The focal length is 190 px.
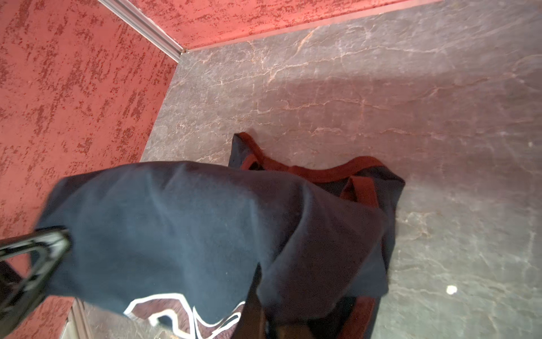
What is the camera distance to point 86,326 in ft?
1.55

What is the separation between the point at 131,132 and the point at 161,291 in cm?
56.6

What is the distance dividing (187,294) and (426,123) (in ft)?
0.87

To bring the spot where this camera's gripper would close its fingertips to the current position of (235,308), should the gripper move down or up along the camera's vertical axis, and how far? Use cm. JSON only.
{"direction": "down", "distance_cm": 3.2}

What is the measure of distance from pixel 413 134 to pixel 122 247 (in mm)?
286

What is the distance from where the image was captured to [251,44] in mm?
397

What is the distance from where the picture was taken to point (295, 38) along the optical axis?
0.33 metres

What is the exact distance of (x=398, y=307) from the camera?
0.574 ft

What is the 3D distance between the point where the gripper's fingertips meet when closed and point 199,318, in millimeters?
85

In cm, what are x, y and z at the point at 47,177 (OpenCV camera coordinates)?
(-53.3, 2.9, 45.9)

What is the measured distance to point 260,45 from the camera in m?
0.38

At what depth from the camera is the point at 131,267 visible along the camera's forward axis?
0.483 feet

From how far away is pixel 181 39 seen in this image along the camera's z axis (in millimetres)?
565

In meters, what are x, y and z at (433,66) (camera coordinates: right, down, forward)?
(0.182, -0.101, 0.207)

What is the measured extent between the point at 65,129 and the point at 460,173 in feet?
2.43

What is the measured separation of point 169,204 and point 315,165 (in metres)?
0.18

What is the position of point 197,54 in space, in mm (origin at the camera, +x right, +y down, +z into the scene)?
(-191, -280, 516)

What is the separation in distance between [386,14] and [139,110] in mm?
636

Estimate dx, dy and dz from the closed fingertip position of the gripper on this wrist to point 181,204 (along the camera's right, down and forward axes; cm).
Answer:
(-5.2, -2.8, 2.3)

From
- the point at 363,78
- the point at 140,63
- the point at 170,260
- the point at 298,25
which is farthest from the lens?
the point at 140,63

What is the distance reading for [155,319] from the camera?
0.15 m

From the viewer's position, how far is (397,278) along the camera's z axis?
18.1cm

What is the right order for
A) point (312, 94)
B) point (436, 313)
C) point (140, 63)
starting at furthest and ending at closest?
1. point (140, 63)
2. point (312, 94)
3. point (436, 313)

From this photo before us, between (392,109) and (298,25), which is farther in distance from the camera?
(298,25)

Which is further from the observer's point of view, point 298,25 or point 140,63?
point 140,63

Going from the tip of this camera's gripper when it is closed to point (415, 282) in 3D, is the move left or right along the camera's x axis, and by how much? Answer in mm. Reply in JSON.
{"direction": "right", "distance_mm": 136}

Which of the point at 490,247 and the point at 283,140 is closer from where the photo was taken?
the point at 490,247
